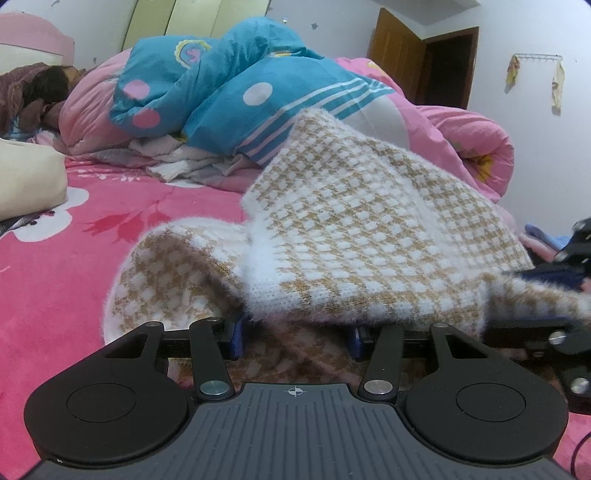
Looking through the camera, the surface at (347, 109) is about 41.4 centimeters away.
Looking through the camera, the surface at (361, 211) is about 15.7 centimeters away.
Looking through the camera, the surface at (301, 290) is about 10.3 centimeters away.
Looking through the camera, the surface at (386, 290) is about 10.3 centimeters away.
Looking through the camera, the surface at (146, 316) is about 13.3 centimeters away.
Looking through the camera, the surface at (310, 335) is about 10.7 centimeters away.
